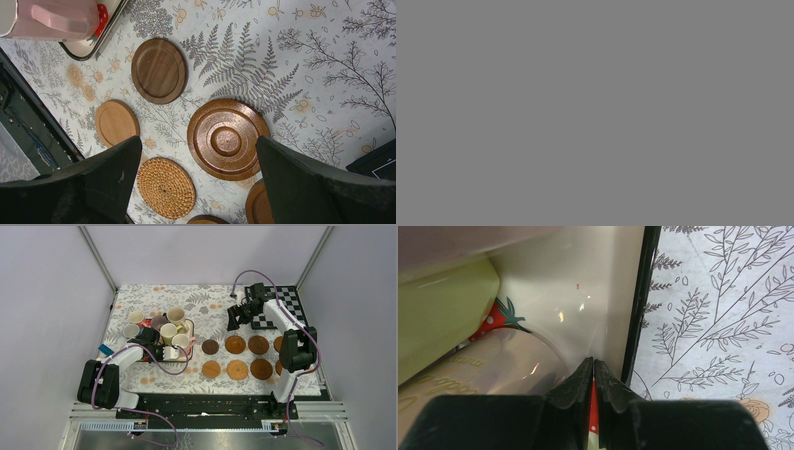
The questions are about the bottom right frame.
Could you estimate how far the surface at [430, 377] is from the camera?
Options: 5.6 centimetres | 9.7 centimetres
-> 9.7 centimetres
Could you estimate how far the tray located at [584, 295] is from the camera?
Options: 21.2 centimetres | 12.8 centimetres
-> 12.8 centimetres
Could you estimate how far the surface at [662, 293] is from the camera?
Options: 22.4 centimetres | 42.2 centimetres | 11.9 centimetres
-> 11.9 centimetres
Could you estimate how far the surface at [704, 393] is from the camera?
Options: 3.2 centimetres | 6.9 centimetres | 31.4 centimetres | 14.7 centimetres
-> 14.7 centimetres
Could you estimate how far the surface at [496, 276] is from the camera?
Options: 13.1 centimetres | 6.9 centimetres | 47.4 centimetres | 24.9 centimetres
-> 13.1 centimetres
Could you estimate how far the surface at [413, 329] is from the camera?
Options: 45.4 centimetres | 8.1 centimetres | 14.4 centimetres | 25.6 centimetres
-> 8.1 centimetres
